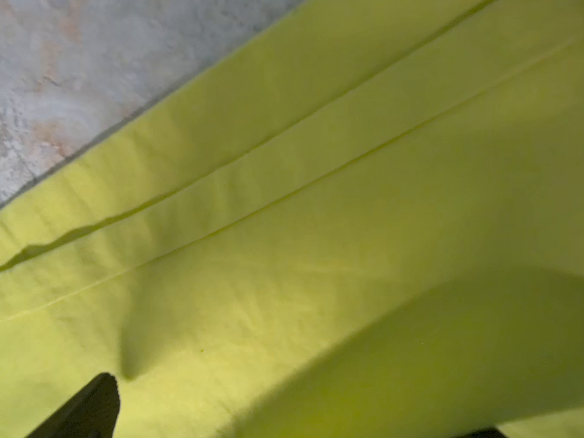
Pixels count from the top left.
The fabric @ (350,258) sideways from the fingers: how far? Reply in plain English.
The lateral shift required before the jaws line up with the fabric @ (350,258) is 29 millimetres to the right.

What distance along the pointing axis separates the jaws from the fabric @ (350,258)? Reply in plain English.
Looking down the gripper's axis, the fingertips are behind the fabric @ (350,258) by 15 millimetres.

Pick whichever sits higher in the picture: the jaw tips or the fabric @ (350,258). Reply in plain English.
The fabric @ (350,258) is higher in the picture.

